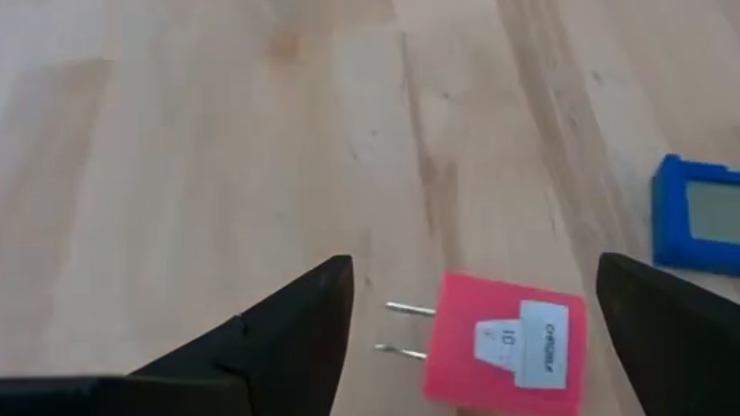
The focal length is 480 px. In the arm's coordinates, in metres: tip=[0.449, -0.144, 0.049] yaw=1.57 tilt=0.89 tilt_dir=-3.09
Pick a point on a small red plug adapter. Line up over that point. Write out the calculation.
Small red plug adapter: at (507, 348)
Going straight down, the gripper lands at: (473, 296)
Error right in the picture: about 0.008 m
Error up in the picture: about -0.014 m
Picture right, in the arm's axes = (cos(yaw), sin(yaw)) = (cos(1.57), sin(1.57)) = (0.001, 1.000)
Picture up, in the arm's axes = (-sin(yaw), cos(yaw)) = (-1.000, 0.001)
Move = error right * picture right + error up * picture up = 0.008 * (0.001, 1.000) + (-0.014) * (-1.000, 0.001) = (0.014, 0.008) m
New position = tip + move = (0.449, -0.144) + (0.014, 0.008) = (0.463, -0.136) m
Distance to move = sqrt(0.014^2 + 0.008^2) = 0.016 m
Lined up to begin with (within 0.02 m)? 0.016 < 0.02, so yes
